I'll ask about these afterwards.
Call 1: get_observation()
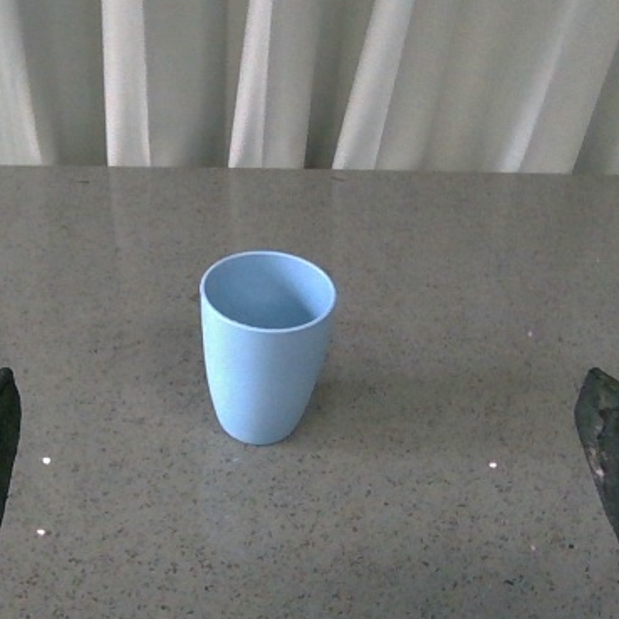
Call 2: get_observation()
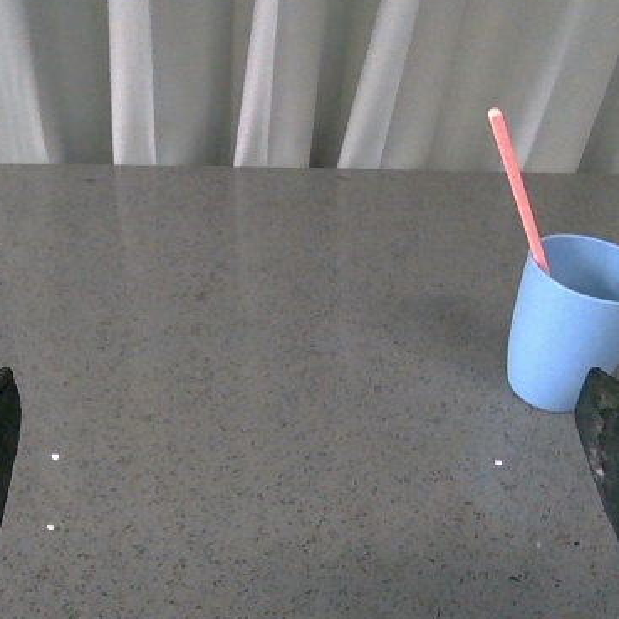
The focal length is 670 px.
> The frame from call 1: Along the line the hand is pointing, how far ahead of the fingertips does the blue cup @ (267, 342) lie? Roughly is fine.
The blue cup @ (267, 342) is 21cm ahead.
